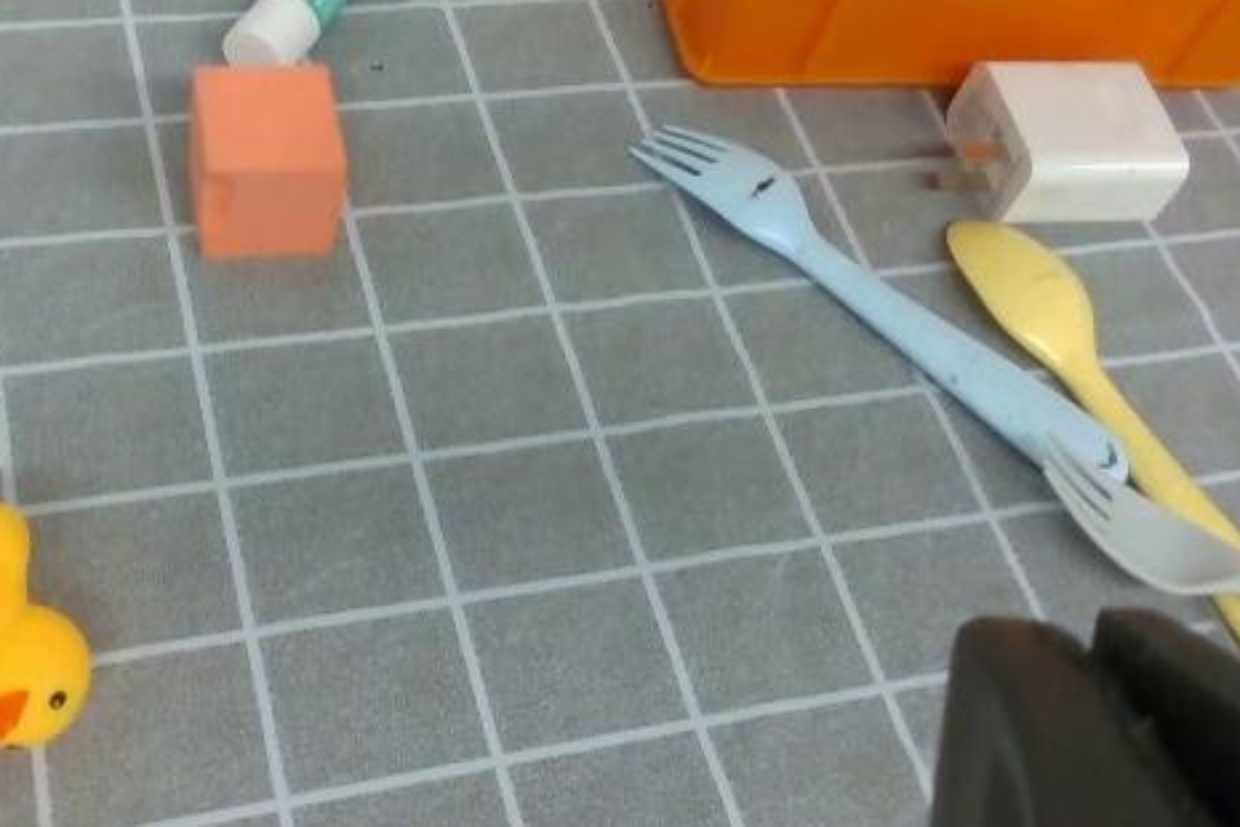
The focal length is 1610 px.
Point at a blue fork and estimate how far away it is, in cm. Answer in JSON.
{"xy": [740, 185], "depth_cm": 46.7}
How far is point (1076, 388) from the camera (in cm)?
45.3
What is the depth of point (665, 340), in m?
0.444
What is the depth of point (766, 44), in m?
0.492
